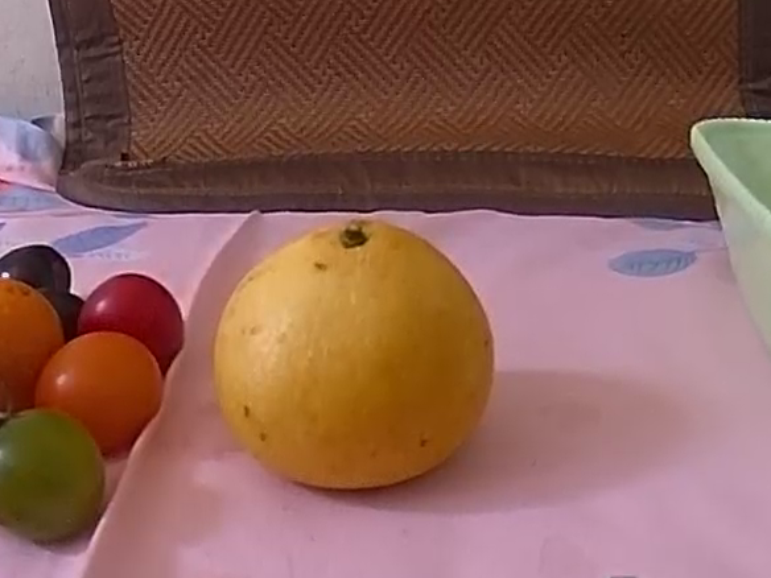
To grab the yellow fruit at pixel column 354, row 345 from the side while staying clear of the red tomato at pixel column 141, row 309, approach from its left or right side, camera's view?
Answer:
Right
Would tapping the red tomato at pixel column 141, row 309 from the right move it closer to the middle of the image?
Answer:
No
